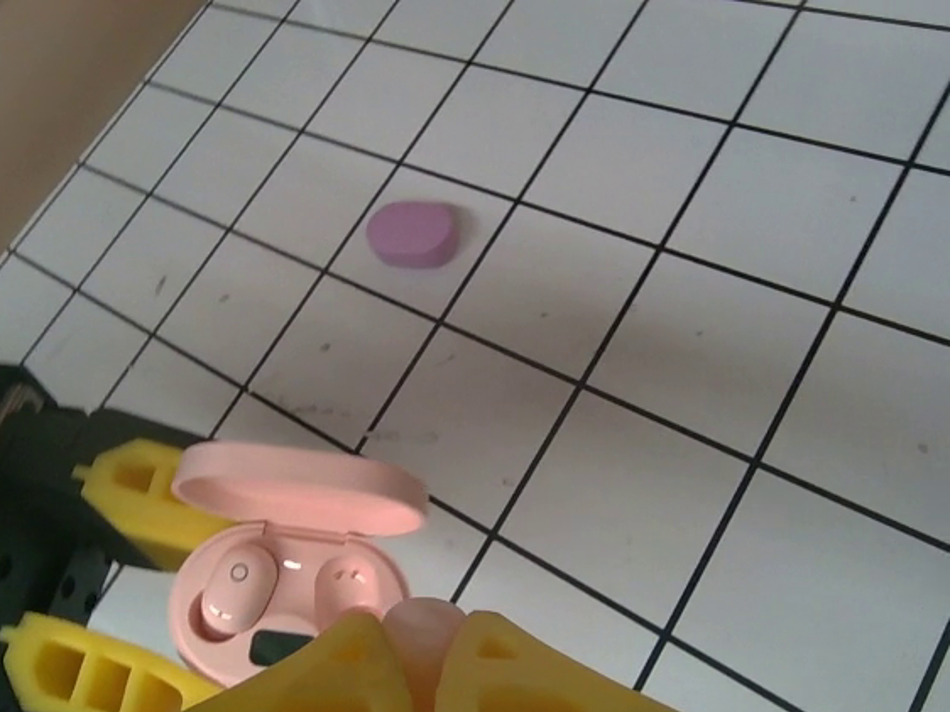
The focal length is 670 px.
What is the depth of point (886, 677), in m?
0.293
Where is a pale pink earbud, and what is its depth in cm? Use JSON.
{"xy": [347, 584], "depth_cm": 16.8}
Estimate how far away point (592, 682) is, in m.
0.071
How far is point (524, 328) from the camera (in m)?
0.409
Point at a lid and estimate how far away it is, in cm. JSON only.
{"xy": [325, 491], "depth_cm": 14.6}
